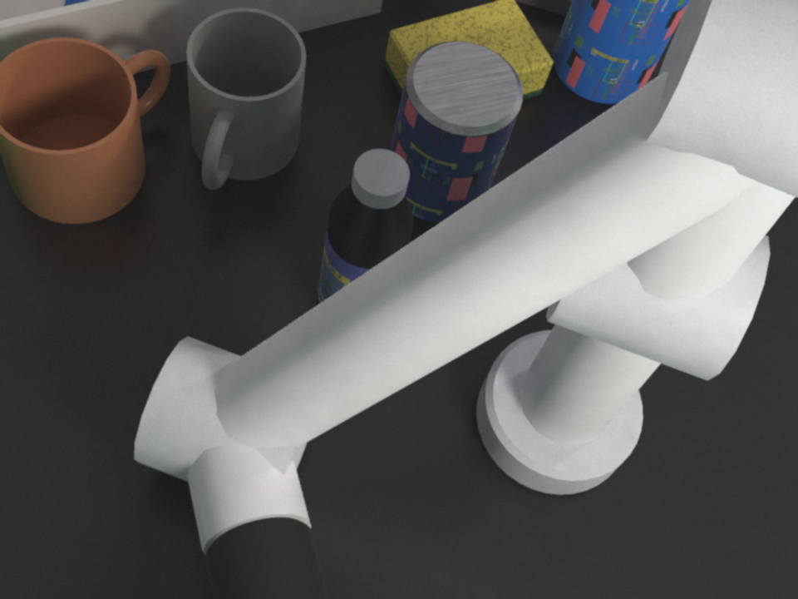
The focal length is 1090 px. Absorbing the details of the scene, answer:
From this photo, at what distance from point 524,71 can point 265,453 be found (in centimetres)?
35.8

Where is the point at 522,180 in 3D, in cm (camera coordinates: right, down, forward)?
(5.2, -5.0, 46.0)

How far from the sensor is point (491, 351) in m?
0.715

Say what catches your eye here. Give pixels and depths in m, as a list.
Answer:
- mug [247,70]: 0.758 m
- can [454,125]: 0.659 m

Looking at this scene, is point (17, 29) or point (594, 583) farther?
point (17, 29)

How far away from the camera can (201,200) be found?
29.06 inches

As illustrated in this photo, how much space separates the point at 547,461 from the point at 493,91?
22.9 centimetres

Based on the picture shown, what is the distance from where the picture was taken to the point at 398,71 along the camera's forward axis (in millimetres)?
791

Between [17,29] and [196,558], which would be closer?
[196,558]

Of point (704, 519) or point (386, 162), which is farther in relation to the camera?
point (704, 519)

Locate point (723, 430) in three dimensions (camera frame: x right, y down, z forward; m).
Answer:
(0.212, 0.085, 0.711)

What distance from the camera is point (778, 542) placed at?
681 millimetres

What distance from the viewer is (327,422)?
557mm

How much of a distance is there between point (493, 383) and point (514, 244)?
0.222m

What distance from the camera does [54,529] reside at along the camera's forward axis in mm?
624

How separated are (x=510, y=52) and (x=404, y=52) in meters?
0.078

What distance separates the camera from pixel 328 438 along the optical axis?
0.672m

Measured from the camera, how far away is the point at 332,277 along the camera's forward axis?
651 millimetres
